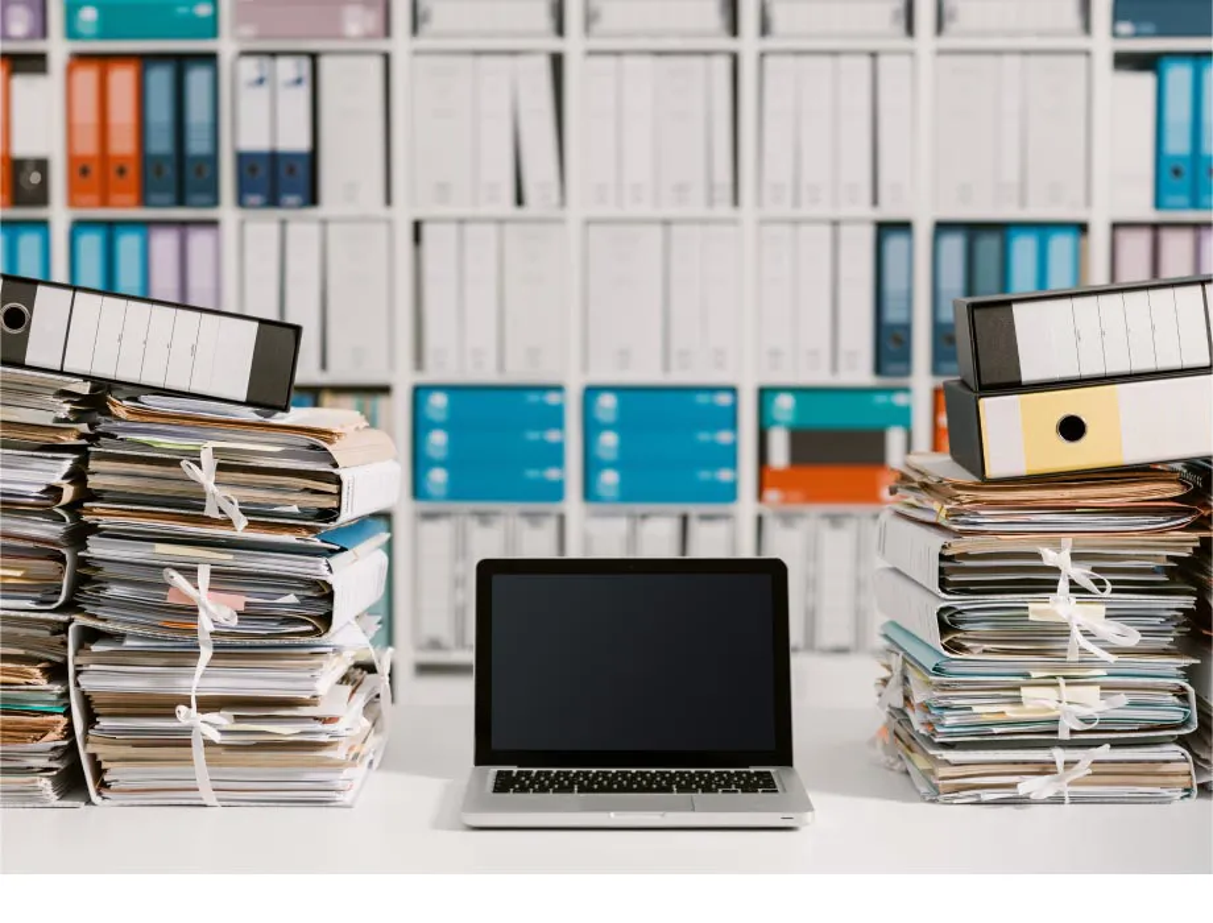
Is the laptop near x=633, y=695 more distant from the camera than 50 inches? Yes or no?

Yes.

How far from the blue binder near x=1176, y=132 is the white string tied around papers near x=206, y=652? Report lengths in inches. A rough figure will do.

Approx. 94 inches.

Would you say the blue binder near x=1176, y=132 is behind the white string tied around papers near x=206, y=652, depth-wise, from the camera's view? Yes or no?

Yes.

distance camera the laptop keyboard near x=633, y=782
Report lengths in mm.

Approx. 1970 millimeters.

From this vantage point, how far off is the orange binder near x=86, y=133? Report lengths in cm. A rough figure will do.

Approx. 366 centimeters.

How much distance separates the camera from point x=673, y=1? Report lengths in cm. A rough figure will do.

Approx. 362 centimeters.

